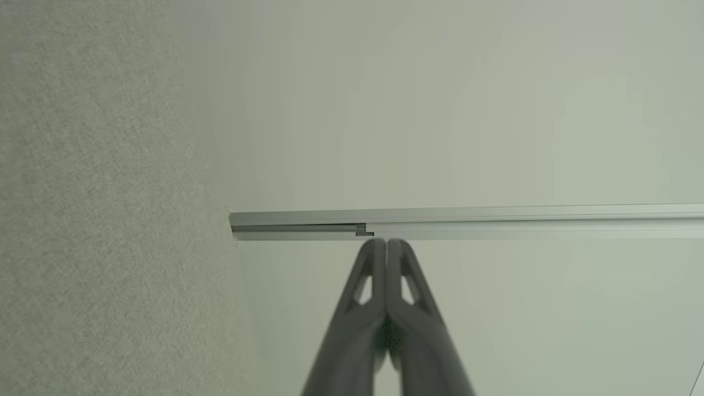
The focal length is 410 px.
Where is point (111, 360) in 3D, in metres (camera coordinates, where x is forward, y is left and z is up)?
(0.229, 0.132, -0.090)

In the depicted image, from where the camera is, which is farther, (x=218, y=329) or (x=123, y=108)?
(x=218, y=329)

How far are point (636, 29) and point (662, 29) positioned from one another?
0.04 meters

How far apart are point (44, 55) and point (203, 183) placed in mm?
170

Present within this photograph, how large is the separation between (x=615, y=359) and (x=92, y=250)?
2.862 ft

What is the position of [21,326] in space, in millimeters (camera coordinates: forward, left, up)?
(179, 141, -55)

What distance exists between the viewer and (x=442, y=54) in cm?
57.5

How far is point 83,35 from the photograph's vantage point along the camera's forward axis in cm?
22.8

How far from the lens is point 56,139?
8.10 inches

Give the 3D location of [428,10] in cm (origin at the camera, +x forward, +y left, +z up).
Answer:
(55.9, -10.5, 25.6)

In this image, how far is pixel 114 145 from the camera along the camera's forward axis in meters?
0.25

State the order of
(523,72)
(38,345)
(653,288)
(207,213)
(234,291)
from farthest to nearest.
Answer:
(653,288) → (523,72) → (234,291) → (207,213) → (38,345)

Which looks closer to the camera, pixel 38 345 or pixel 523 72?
pixel 38 345

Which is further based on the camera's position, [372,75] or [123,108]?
[372,75]

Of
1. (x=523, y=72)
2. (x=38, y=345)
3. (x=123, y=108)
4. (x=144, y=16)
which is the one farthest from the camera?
(x=523, y=72)

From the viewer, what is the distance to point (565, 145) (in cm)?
59.5

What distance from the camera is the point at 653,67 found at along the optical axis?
1.788 feet

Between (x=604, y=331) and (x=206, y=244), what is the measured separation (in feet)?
2.39

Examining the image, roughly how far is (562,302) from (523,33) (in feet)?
1.54

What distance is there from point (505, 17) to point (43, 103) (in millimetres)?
534

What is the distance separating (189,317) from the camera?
0.32 metres

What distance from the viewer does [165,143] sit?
30.5 cm

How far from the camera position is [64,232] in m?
0.21
